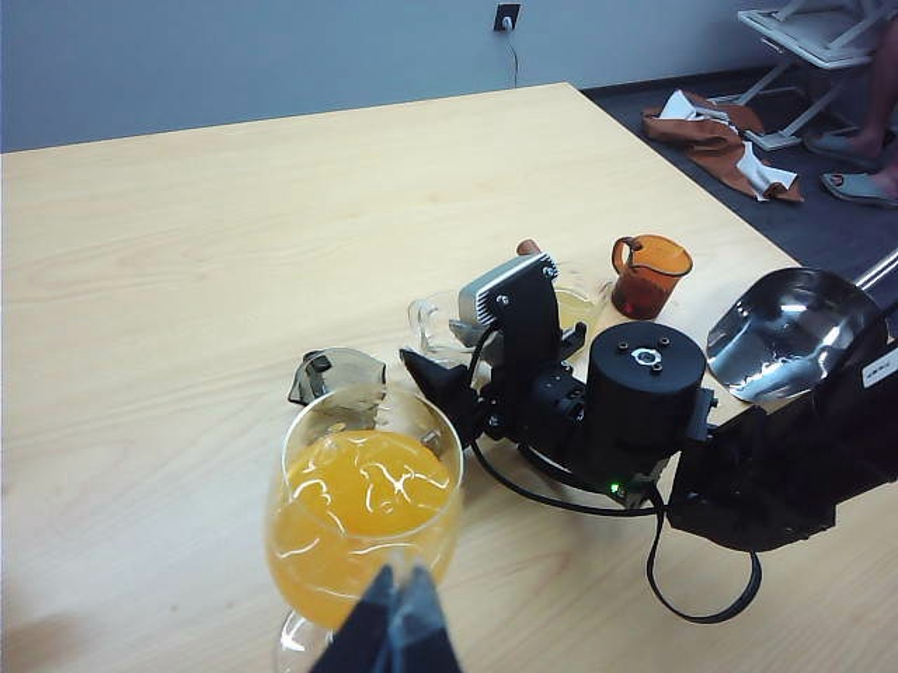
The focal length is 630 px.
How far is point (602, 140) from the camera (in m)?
0.850
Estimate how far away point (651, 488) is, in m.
0.399
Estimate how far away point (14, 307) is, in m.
0.491
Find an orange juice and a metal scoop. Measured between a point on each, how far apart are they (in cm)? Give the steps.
Orange juice: at (366, 498), depth ~ 24.8 cm
Metal scoop: at (787, 332), depth ~ 60.4 cm
Difference across the image ~ 35.1 cm
Depth difference = 60.4 - 24.8 = 35.6 cm
Distance = sqrt(difference across the image**2 + depth difference**2) = sqrt(35.1**2 + 35.6**2) = 50.0 cm
